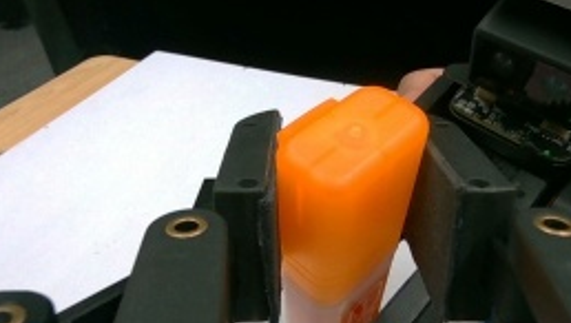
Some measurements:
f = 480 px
Estimate the distance from the camera to the spot at (335, 286). -> Approximately 9.8 cm.
need distance the spot at (288, 195) to the spot at (545, 58) -> Looks like 11.2 cm.
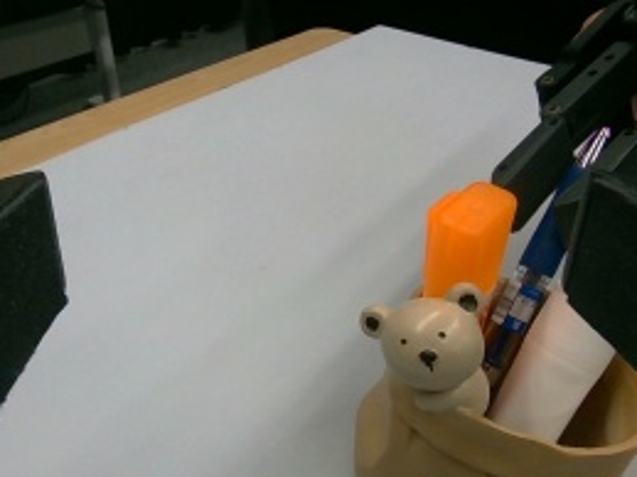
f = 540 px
Estimate the distance from the camera to the spot at (301, 183). -> Approximately 39.0 cm.
need distance the spot at (301, 183) to the spot at (254, 340) -> Looks like 15.1 cm.
